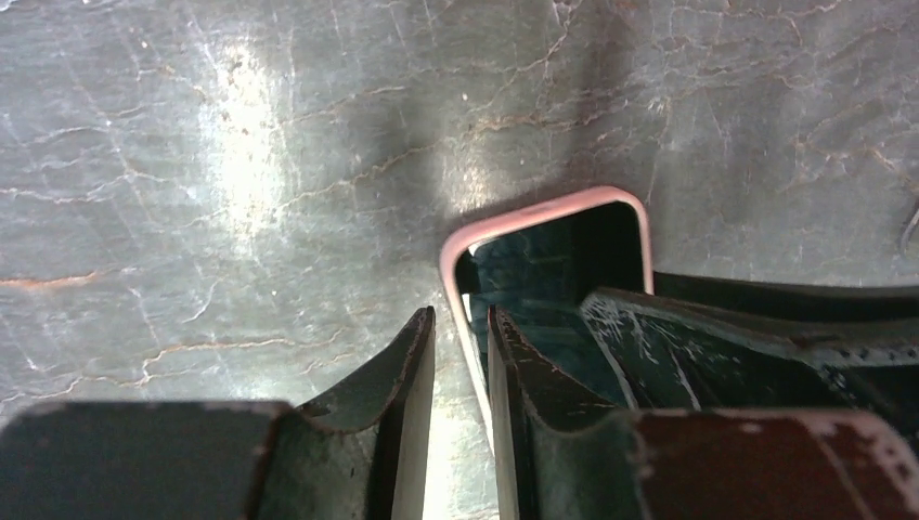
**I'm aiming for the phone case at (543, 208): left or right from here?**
right

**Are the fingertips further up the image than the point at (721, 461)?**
yes

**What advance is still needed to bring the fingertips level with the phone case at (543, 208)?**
1.6 in

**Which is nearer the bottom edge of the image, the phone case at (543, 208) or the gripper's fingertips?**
the gripper's fingertips

